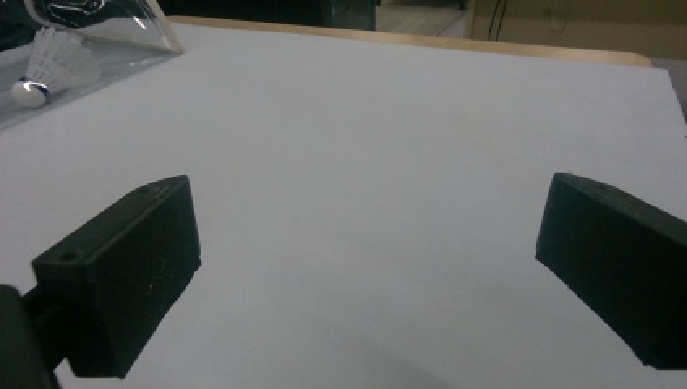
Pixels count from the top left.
[request] Is the shuttlecock located at column 44, row 68 more than 20cm from where the picture was taken? Write 1 for yes and 0 for no.
[reply] 1
[request] Roughly how far is the point at column 412, row 115 from the shuttlecock located at column 44, row 68 in the actual scene? Tell me briefly.
[reply] roughly 37.0cm
[request] Work out how much farther the point at column 99, row 209 lies from the camera than the point at column 307, row 310 does. Tell me briefly.
[reply] About 6.5cm further away.
[request] How far is the point at column 376, row 300 from where the picture was taken? Tell me briefly.
[reply] It's 16.5cm away.
